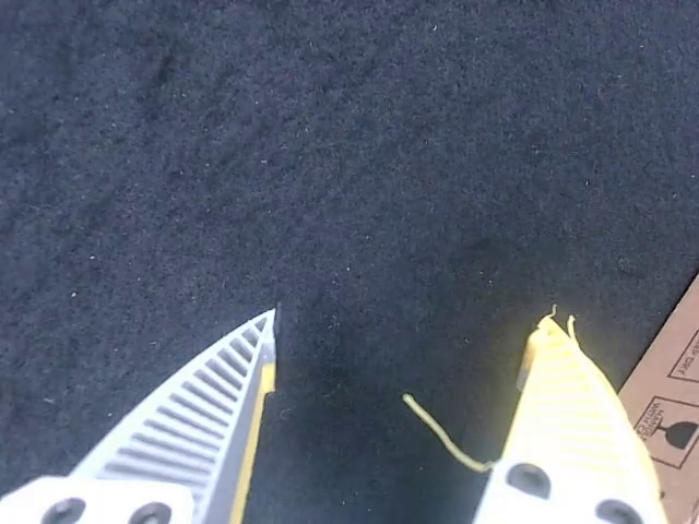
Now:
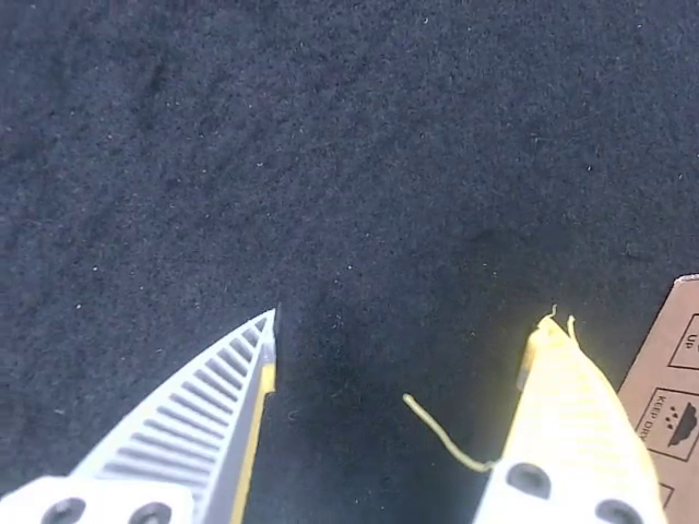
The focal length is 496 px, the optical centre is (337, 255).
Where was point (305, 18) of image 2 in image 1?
[315, 17]
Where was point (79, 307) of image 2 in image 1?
[74, 295]
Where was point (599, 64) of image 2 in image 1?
[601, 81]
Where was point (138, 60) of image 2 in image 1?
[146, 49]
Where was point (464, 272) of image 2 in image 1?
[461, 279]
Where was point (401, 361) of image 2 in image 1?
[394, 365]
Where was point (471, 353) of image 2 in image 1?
[463, 359]
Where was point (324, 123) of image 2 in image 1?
[330, 124]
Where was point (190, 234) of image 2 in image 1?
[190, 227]
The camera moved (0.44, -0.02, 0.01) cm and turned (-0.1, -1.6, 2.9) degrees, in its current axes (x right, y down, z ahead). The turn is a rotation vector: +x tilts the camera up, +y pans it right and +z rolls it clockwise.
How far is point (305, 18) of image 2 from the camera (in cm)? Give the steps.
Match in image 1: (315, 17)
Lens distortion: small
Without the rotation = (315, 17) rotated by (0.1, 1.6, -2.9) degrees = (317, 17)
Parallax in x = 317 - 305 = 12 px
Pixels from centre = 317 - 337 = -20 px
Depth = (focal length * move right - pixels from centre * move ahead) / parallax = (496 * 0.44 - (-20) * 0.01) / 12 = (218.24 - (-0.2)) / 12 = 218.44 / 12 = 18.2 cm
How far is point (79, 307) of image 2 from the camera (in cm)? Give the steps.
Match in image 1: (74, 295)
Lens distortion: small
Without the rotation = (74, 295) rotated by (0.1, 1.6, -2.9) degrees = (94, 306)
Parallax in x = 94 - 79 = 15 px
Pixels from centre = 94 - 337 = -243 px
Depth = (focal length * move right - pixels from centre * move ahead) / parallax = (496 * 0.44 - (-243) * 0.01) / 15 = (218.24 - (-2.43)) / 15 = 220.67 / 15 = 14.7 cm
